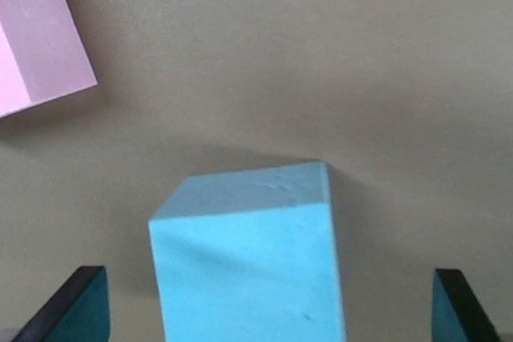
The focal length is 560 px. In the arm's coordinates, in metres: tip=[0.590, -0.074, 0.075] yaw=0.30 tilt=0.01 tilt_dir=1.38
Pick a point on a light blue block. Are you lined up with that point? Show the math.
Light blue block: at (240, 241)
Spot straight below the gripper: (273, 269)
Gap right in the picture ≈ -0.012 m
Gap up in the picture ≈ 0.010 m
Picture right, in the arm's axes = (cos(yaw), sin(yaw)) = (cos(0.30), sin(0.30)) = (0.955, 0.296)
Picture up, in the arm's axes = (-sin(yaw), cos(yaw)) = (-0.296, 0.955)
Move = gap right * picture right + gap up * picture up = -0.012 * (0.955, 0.296) + 0.010 * (-0.296, 0.955) = (-0.014, 0.006) m
Target = tip + move = (0.590, -0.074) + (-0.014, 0.006) = (0.576, -0.068) m
Length of the move = sqrt((-0.014)^2 + 0.006^2) = 0.015 m
Lined up (within 0.02 m)? 0.015 < 0.02, so yes
